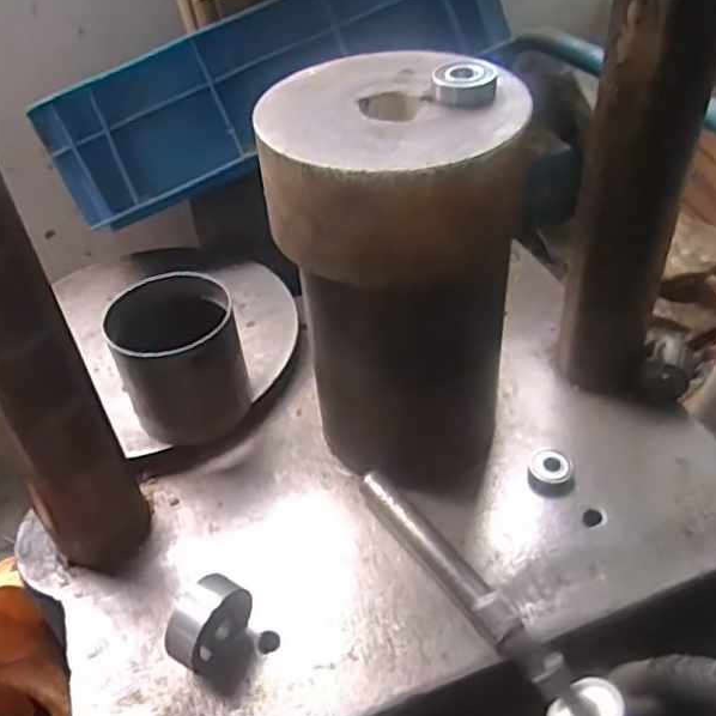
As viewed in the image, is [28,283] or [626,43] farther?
[626,43]

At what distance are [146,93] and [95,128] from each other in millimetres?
53

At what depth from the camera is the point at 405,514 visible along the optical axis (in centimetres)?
47.5

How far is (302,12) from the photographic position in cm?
63.0

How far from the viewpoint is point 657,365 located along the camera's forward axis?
0.54 metres

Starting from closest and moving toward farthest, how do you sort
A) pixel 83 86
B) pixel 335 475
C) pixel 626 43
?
pixel 626 43, pixel 335 475, pixel 83 86

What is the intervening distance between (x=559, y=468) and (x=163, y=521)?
279mm

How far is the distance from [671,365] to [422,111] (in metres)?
0.28

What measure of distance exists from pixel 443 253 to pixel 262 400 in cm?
24.6

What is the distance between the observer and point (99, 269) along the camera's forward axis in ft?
2.33

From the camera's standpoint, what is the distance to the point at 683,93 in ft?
1.38

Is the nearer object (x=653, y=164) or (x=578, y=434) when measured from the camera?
(x=653, y=164)

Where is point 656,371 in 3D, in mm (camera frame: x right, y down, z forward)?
(223, 10, 542)

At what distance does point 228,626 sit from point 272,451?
0.15 m

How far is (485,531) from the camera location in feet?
1.60

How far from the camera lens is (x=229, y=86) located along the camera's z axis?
64.3 cm

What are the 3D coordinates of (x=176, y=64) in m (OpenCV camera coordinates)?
(-0.156, -0.253, 0.627)

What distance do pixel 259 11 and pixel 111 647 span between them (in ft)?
1.69

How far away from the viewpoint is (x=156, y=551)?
1.615 ft

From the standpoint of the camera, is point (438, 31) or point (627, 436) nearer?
point (627, 436)

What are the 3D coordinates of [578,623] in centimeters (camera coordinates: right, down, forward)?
(13.3, 16.0, 43.7)

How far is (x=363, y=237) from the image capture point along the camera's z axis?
36.4 cm

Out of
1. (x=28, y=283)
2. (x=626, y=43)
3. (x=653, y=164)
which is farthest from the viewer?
(x=653, y=164)
